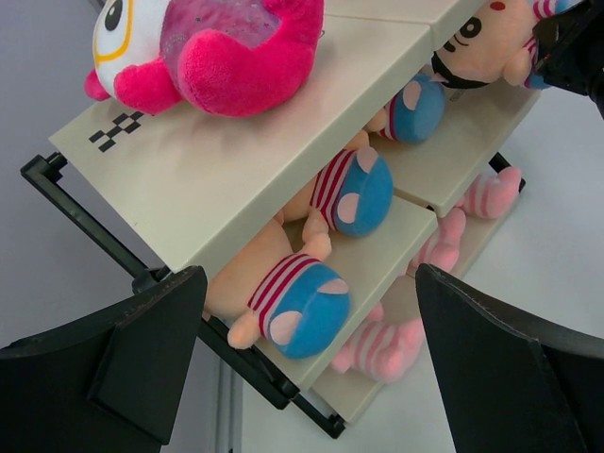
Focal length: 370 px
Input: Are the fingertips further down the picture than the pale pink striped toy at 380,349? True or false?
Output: false
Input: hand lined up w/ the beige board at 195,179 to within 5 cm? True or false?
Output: false
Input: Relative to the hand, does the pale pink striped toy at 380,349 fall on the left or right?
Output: right
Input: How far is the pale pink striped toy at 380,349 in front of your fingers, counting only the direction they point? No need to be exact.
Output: about 0.10 m
